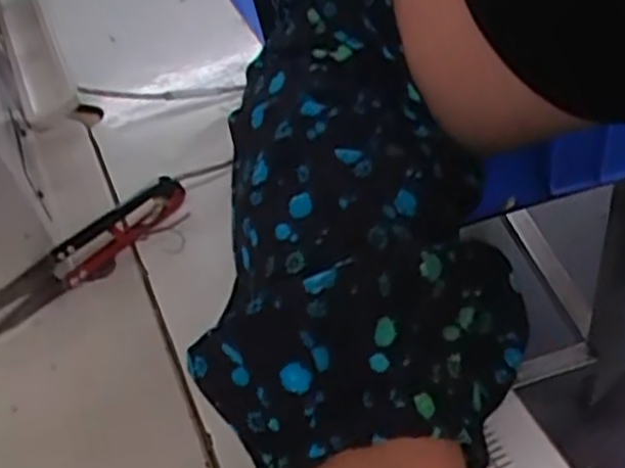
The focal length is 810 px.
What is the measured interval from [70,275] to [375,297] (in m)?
0.172

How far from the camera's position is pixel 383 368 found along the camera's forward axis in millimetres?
245

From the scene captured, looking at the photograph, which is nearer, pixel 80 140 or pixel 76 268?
pixel 76 268

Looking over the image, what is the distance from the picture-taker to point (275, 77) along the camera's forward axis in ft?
1.101

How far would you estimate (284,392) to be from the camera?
0.824 ft

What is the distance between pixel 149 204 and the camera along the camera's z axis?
382mm

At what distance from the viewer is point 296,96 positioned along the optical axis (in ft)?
1.053

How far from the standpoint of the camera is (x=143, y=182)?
49.0 centimetres

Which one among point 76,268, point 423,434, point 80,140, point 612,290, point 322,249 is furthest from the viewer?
point 612,290

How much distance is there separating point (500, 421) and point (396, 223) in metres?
0.079

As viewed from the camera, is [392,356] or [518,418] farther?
[518,418]

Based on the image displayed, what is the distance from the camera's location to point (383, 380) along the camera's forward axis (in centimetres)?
24.4

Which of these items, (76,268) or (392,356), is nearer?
(392,356)

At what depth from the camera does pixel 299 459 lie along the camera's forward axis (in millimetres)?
239

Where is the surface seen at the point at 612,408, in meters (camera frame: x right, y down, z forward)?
(0.188, 0.110, 0.504)

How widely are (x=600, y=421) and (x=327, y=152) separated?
0.306 m

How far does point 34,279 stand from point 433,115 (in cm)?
18.3

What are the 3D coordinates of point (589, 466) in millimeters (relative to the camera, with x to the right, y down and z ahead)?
(163, 137, 473)

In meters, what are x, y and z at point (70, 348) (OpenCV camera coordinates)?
(-0.103, 0.049, 0.348)

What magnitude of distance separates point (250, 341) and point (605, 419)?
326 mm

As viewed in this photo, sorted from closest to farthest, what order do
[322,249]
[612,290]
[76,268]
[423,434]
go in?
1. [423,434]
2. [322,249]
3. [76,268]
4. [612,290]

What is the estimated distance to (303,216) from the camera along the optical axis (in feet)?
0.955

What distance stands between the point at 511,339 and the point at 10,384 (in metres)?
0.199
